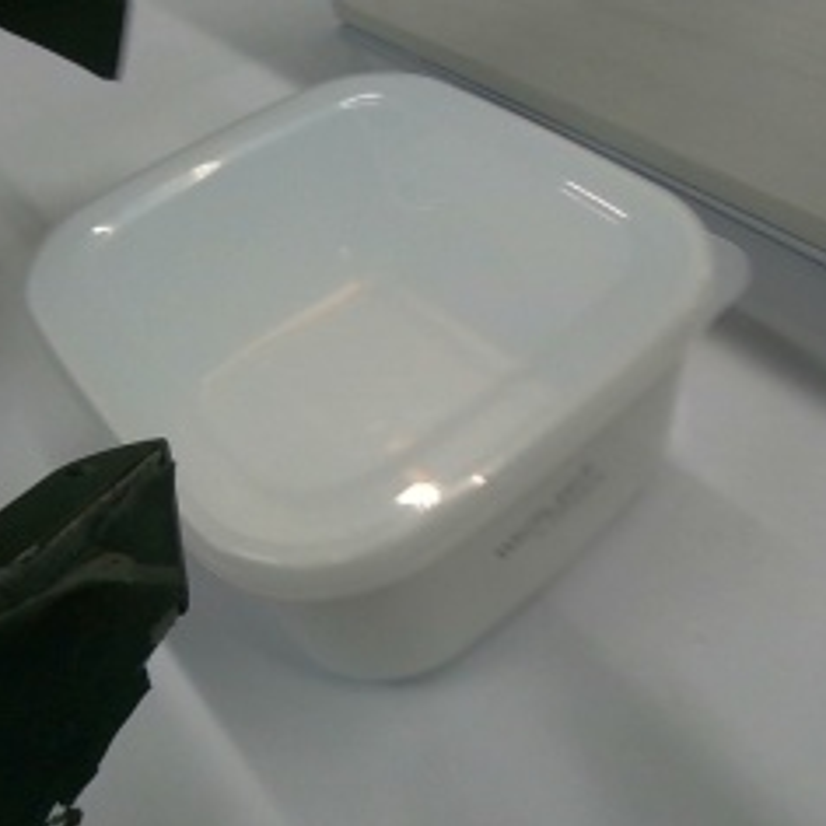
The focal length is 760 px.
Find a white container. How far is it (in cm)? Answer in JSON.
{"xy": [456, 428], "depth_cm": 12.4}
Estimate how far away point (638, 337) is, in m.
0.135
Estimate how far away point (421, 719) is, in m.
0.160
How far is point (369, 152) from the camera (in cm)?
17.7
